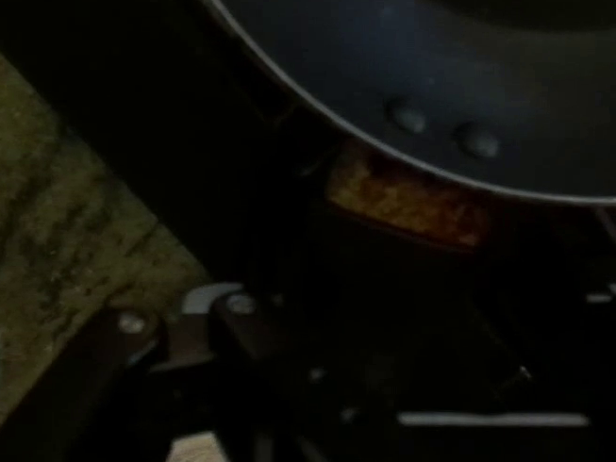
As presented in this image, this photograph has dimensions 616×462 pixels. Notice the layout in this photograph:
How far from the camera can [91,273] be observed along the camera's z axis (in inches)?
10.64

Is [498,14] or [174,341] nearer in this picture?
[174,341]

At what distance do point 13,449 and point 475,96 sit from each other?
0.413 ft

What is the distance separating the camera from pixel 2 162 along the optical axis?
0.817 ft

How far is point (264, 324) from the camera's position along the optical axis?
0.386ft

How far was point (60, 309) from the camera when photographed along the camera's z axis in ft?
0.910

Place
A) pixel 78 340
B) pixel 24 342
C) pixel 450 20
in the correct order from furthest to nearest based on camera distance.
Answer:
1. pixel 24 342
2. pixel 450 20
3. pixel 78 340

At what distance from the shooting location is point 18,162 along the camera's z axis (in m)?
0.249

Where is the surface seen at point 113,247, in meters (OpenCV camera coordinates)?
(-0.076, 0.006, 0.265)

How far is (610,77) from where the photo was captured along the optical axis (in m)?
0.170

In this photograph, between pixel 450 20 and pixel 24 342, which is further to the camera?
pixel 24 342

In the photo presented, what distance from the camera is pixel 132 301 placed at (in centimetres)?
27.7

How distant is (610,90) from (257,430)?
0.395ft

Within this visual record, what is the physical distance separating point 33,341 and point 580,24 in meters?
0.234

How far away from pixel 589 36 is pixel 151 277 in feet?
0.580

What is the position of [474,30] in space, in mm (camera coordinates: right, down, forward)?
(42, -51, 174)

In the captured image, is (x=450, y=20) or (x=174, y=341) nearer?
(x=174, y=341)

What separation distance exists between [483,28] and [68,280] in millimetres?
184

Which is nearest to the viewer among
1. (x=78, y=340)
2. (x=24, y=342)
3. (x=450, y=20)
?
(x=78, y=340)

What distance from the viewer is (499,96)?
0.550ft

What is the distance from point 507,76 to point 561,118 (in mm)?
16

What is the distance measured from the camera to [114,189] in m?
0.255

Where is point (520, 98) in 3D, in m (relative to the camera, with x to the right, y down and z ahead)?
(0.051, -0.032, 0.168)
